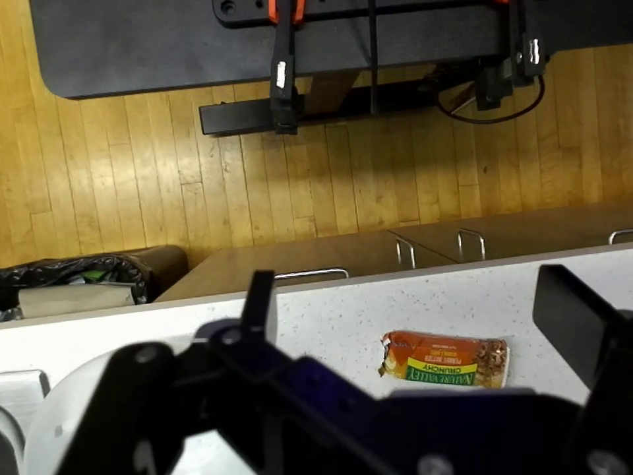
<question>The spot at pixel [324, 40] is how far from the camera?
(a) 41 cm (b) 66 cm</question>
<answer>a</answer>
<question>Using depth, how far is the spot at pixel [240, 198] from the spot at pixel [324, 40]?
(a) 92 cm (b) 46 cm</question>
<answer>a</answer>
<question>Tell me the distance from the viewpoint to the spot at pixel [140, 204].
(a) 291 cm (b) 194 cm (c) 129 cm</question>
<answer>c</answer>
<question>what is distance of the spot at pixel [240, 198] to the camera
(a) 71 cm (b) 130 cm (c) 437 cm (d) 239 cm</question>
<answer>b</answer>
